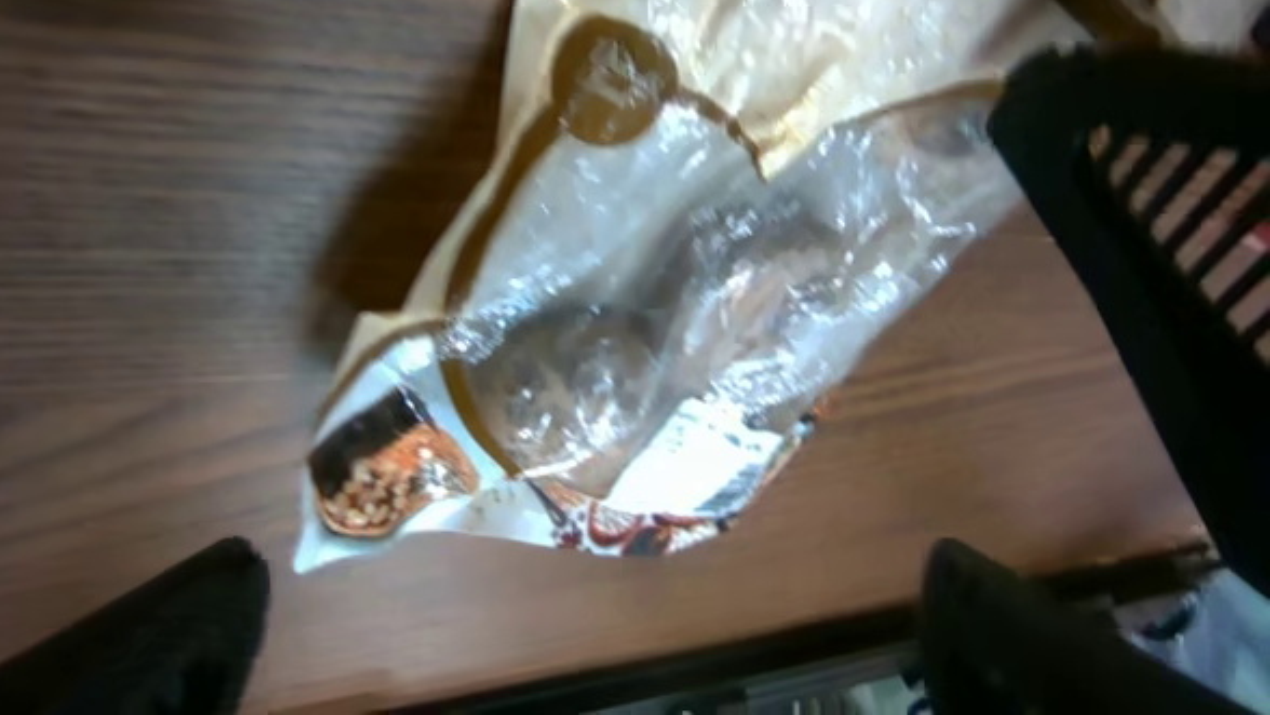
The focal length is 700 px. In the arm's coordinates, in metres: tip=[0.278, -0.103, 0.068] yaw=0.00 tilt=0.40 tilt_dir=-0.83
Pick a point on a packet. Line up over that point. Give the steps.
Packet: pixel (744, 184)
Spot straight below the gripper: (498, 309)
Offset right in the picture ≈ 0.049 m
Offset up in the picture ≈ 0.019 m
Picture right, in the arm's axes = (cos(yaw), sin(yaw)) = (cos(0.00), sin(0.00)) = (1.000, 0.000)
Picture up, in the arm's axes = (-sin(yaw), cos(yaw)) = (0.000, 1.000)
Move = offset right × picture right + offset up × picture up = 0.049 × (1.000, 0.000) + 0.019 × (0.000, 1.000) = (0.049, 0.019) m
Goal = tip + move = (0.278, -0.103) + (0.049, 0.019) = (0.327, -0.084) m
Distance to move = √(0.049² + 0.019²) = 0.053 m
Lined up before the move (within 0.02 m)? 0.053 ≥ 0.02, so no
